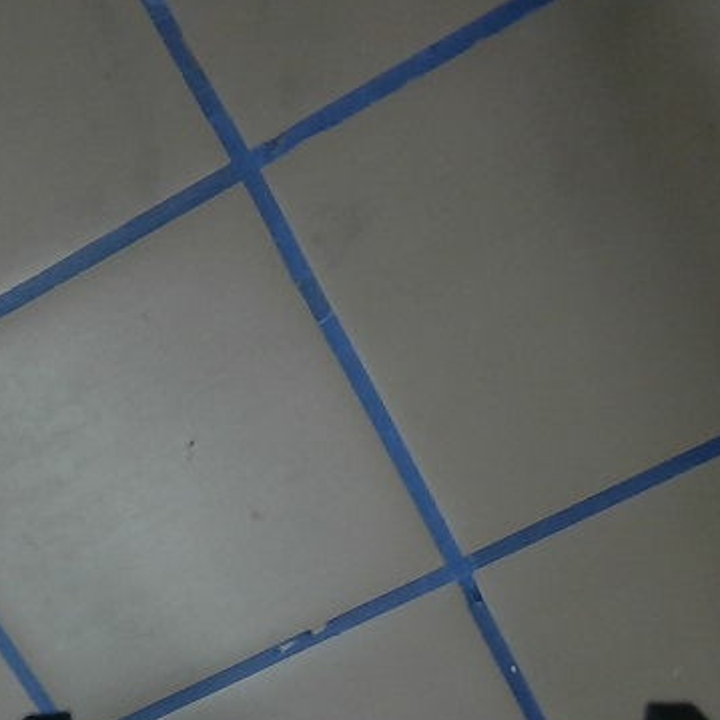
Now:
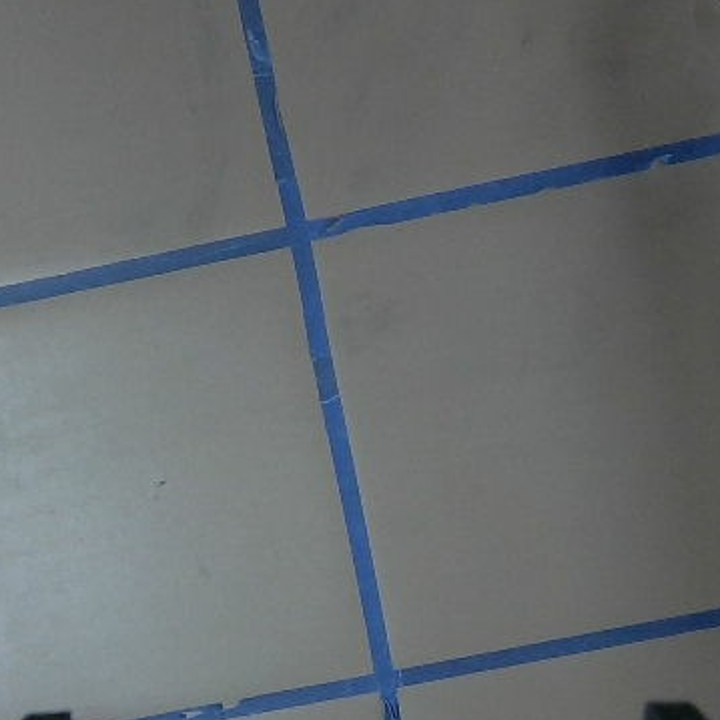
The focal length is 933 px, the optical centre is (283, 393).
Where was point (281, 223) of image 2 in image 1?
[226, 160]
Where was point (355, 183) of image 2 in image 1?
[285, 97]
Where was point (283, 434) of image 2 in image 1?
[291, 363]
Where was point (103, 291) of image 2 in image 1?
[78, 279]
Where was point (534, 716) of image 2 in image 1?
[616, 564]
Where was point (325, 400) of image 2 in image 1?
[321, 319]
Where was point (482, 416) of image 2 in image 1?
[479, 289]
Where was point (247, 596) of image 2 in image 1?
[305, 525]
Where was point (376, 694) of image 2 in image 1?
[453, 584]
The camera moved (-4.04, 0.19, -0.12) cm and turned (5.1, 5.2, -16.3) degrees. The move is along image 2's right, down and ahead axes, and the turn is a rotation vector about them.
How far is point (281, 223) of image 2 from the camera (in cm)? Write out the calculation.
Match in image 1: (226, 160)
Lens distortion: small
Corrected for the turn = (226, 160) rotated by (-5.1, -5.2, 16.3) degrees = (199, 226)
Disparity in x = 199 - 281 = -82 px
Pixels from centre = 199 - 283 = -84 px
Depth = (focal length * move right - pixels from centre * move ahead) / disparity = (933 * (-4.04) - (-84) * (-0.12)) / (-82) = (-3769.32 - 10.08) / (-82) = -3779.4 / (-82) = 46.1 cm
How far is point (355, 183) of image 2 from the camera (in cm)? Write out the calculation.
Match in image 1: (285, 97)
Lens distortion: small
Corrected for the turn = (285, 97) rotated by (-5.1, -5.2, 16.3) degrees = (272, 185)
Disparity in x = 272 - 355 = -83 px
Pixels from centre = 272 - 283 = -11 px
Depth = (focal length * move right - pixels from centre * move ahead) / disparity = (933 * (-4.04) - (-11) * (-0.12)) / (-83) = (-3769.32 - 1.32) / (-83) = -3770.64 / (-83) = 45.4 cm
